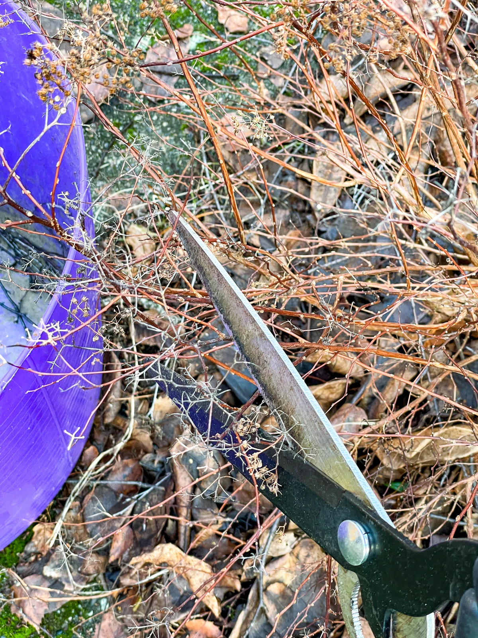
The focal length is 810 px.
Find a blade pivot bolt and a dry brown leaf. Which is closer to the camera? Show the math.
Blade pivot bolt: at (353, 542), depth ≈ 24.3 cm
Dry brown leaf: at (188, 571), depth ≈ 34.5 cm
Depths: 24.3 < 34.5
Closer: blade pivot bolt
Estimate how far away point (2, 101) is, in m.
0.345
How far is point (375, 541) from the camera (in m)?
0.241
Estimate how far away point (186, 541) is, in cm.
35.2
